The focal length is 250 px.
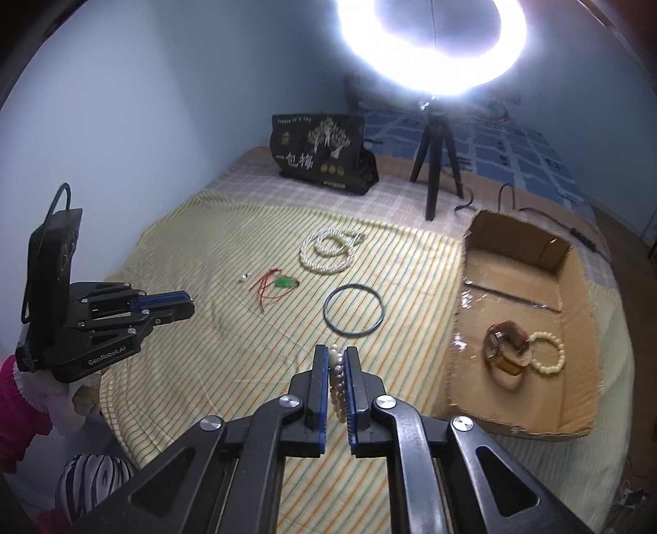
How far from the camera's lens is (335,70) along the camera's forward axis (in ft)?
2.667

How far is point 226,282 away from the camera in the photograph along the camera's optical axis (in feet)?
1.129

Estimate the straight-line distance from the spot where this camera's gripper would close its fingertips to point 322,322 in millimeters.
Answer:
155

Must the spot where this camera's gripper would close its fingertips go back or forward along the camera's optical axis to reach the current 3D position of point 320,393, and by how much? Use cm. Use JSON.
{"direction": "back", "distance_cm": 4.5}

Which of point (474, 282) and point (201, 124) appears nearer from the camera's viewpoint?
point (474, 282)

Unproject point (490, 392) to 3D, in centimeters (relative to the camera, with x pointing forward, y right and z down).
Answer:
(19.8, 15.7, 10.5)

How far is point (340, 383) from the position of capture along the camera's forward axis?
0.123 metres

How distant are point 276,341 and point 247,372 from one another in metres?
0.048

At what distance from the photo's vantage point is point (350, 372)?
9.8 cm

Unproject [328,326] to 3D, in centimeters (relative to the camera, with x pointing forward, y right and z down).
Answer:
(28.0, -0.3, 4.5)

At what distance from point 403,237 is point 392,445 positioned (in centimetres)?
32.3

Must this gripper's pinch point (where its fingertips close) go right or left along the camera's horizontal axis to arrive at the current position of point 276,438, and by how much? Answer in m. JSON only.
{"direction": "left", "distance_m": 0.017}

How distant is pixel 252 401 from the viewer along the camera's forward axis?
235mm

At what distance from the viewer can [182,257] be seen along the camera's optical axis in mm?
395

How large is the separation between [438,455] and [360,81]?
1.252 metres

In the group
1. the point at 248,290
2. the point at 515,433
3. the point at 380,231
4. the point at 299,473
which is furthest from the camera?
the point at 380,231

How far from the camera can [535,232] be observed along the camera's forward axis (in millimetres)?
258

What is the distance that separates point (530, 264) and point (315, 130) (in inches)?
17.22

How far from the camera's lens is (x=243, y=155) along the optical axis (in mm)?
645

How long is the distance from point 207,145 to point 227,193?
17.7 cm

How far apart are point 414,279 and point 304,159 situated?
332 mm

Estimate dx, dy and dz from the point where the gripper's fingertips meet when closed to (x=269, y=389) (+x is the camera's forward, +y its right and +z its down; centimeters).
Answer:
(11.2, -6.4, 7.0)

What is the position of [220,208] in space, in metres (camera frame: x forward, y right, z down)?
(0.473, -0.231, -0.161)

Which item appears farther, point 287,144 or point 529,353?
point 287,144

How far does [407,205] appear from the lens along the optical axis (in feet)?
1.350

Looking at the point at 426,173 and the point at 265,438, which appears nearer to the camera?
the point at 265,438

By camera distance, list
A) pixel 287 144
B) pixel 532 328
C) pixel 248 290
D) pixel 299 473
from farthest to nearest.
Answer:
1. pixel 287 144
2. pixel 248 290
3. pixel 532 328
4. pixel 299 473
